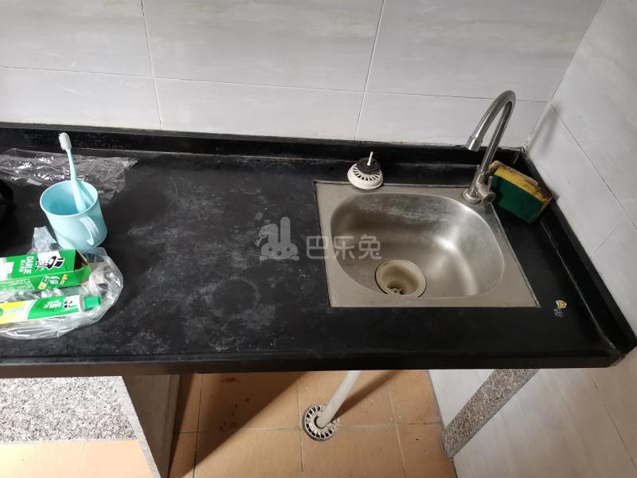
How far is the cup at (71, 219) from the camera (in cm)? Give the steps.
Opposite edges: (60, 181), (93, 249)
Actual span ≈ 12.4 cm
Apparent span = √((93 - 60)² + (249 - 181)²) = 76 px
Focal length ≈ 480 px
Depth = focal length × actual span / apparent span = 480 × 12.4 / 76 = 78.3 cm
